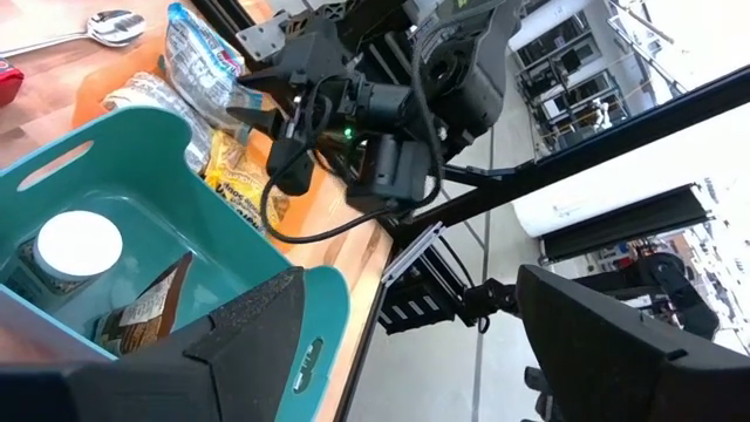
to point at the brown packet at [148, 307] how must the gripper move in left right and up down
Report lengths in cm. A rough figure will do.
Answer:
18 to the left and 10 down
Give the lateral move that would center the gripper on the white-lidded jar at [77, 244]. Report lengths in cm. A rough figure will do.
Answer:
20 to the left
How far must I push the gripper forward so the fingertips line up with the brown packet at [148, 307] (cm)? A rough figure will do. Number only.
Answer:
14
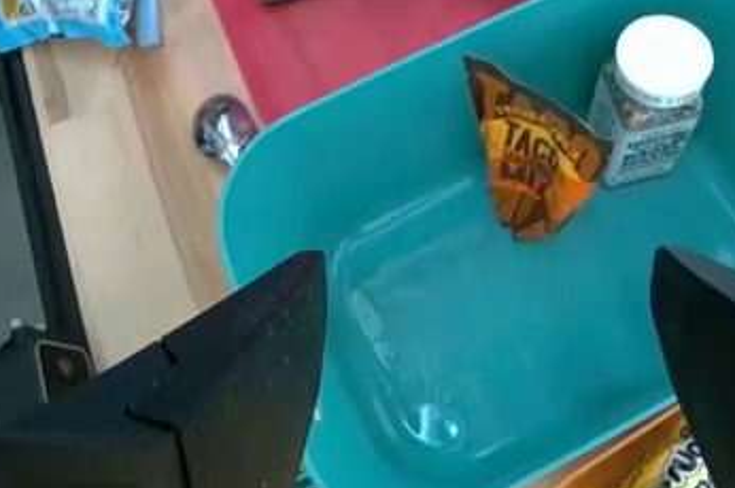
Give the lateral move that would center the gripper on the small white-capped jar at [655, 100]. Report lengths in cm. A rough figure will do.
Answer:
9 to the right
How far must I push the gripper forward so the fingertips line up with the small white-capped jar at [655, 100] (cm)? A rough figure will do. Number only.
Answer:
22
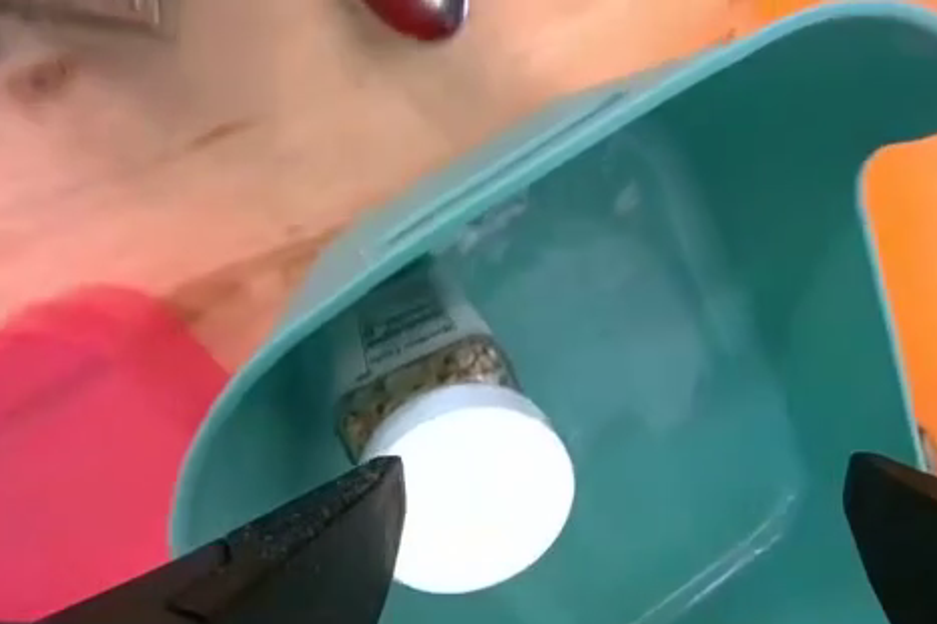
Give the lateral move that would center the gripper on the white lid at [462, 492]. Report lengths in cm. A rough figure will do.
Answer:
3 to the left
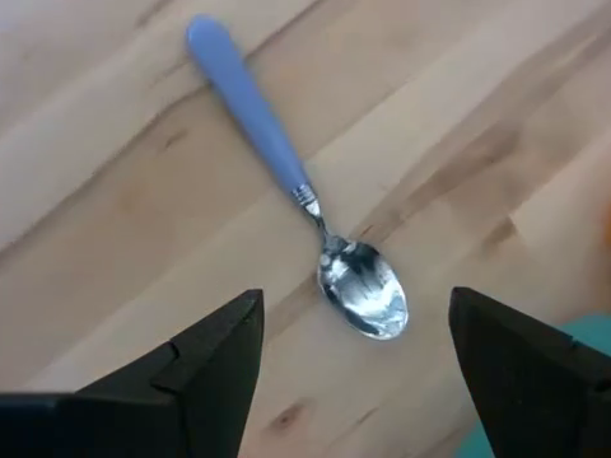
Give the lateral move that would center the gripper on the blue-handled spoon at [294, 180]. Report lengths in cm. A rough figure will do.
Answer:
2 to the left
